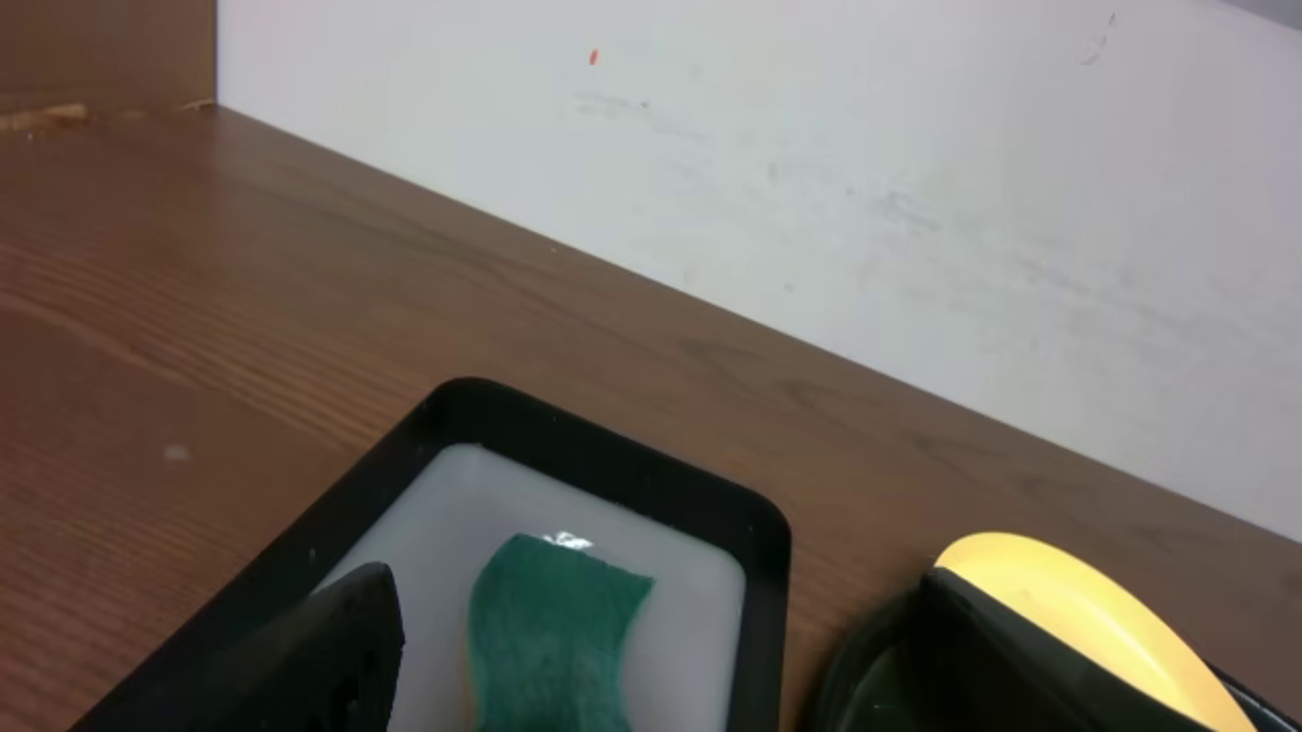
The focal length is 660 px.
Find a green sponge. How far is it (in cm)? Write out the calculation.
Pixel: (554, 600)
Edge pixels: (468, 627), (620, 653)
Size in pixels = sqrt((620 - 468)^2 + (653 - 627)^2) = 154 px
Physical size: about 5.7 cm
Distance = focal length * physical size / size in pixels = 660 * 5.7 / 154 = 24.4 cm
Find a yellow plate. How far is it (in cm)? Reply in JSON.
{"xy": [1046, 586], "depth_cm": 36.6}
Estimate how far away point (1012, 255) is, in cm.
53.6
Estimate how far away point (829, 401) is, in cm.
53.4
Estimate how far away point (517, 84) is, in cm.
54.7
